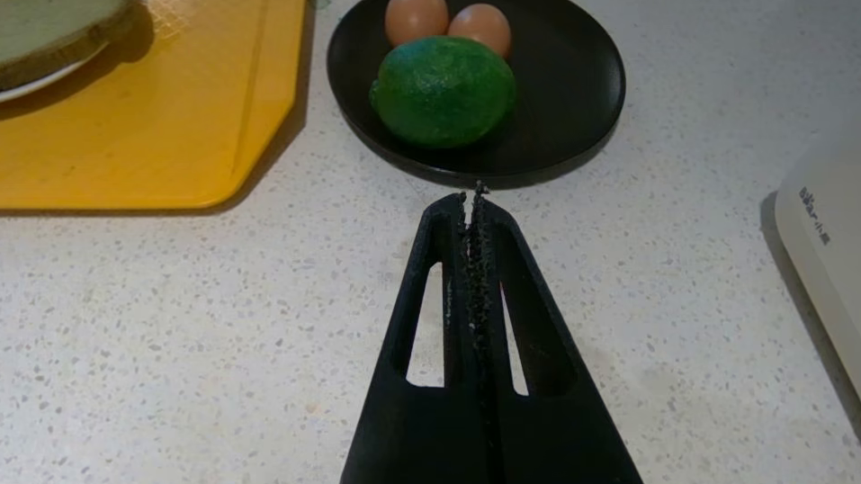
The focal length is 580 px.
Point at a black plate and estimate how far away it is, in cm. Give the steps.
Location: (565, 60)
Edges: (327, 69), (624, 86)
Apparent size = sqrt((624 - 327)**2 + (86 - 69)**2) = 297 px
Physical size ~ 19.8 cm
Distance = focal length * physical size / apparent size = 580 * 19.8 / 297 = 38.7 cm
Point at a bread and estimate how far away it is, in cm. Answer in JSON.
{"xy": [1, 33], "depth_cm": 36.6}
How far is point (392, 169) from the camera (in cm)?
36.1
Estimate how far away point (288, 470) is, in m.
0.267
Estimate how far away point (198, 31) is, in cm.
42.0
